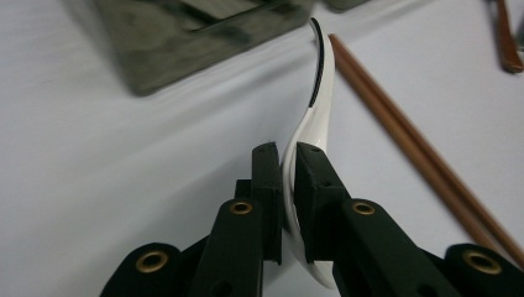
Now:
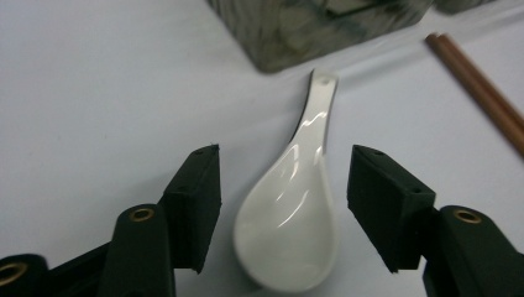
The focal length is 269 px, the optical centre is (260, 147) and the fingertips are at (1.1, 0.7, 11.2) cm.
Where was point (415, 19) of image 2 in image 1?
[305, 19]
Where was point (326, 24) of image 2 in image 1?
[193, 39]
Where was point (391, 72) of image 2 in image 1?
[281, 78]
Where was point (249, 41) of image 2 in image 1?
[116, 62]
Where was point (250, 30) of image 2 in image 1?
[110, 51]
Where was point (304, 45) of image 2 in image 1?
[176, 62]
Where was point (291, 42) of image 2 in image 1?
[156, 62]
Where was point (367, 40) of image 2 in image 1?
[255, 45]
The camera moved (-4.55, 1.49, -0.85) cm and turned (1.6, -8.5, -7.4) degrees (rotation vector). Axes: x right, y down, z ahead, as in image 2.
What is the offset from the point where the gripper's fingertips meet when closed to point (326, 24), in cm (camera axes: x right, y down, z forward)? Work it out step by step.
Same point in image 1: (193, 39)
Lens distortion: small
Without the rotation = (193, 39) rotated by (-1.6, 8.5, 7.4) degrees = (248, 45)
Parallax in x = 248 − 326 = -78 px
Pixels from centre = 248 − 260 = -12 px
Depth = (focal length × move right − pixels from centre × move ahead) ÷ parallax = (269 × (-4.55) − (-12) × (-0.85)) ÷ (-78) = (-1223.95 − 10.2) ÷ (-78) = -1234.15 ÷ (-78) = 15.8 cm
Right of the camera = (x − centre x) × depth ÷ focal length = (326 − 260) × 15.8 ÷ 269 = 3.9 cm
Down from the camera = (y − centre y) × depth ÷ focal length = (24 − 147) × 15.8 ÷ 269 = -7.2 cm
From the fingertips = (right, down, depth) − fingertips = (3.9, -7.2, 15.8) − (1.1, 0.7, 11.2) = (2.8, -7.9, 4.6) cm
Between the fingers? no
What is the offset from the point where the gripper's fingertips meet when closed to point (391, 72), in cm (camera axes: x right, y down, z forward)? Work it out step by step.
Same point in image 1: (281, 78)
Lens distortion: small
Without the rotation = (281, 78) rotated by (-1.6, 8.5, 7.4) degrees = (330, 90)
Parallax in x = 330 − 391 = -61 px
Pixels from centre = 330 − 260 = 70 px
Depth = (focal length × move right − pixels from centre × move ahead) ÷ parallax = (269 × (-4.55) − 70 × (-0.85)) ÷ (-61) = (-1223.95 − (-59.5)) ÷ (-61) = -1164.45 ÷ (-61) = 19.1 cm
Right of the camera = (x − centre x) × depth ÷ focal length = (391 − 260) × 19.1 ÷ 269 = 9.3 cm
Down from the camera = (y − centre y) × depth ÷ focal length = (72 − 147) × 19.1 ÷ 269 = -5.3 cm
From the fingertips = (right, down, depth) − fingertips = (9.3, -5.3, 19.1) − (1.1, 0.7, 11.2) = (8.2, -6.0, 7.9) cm
Between the fingers? no
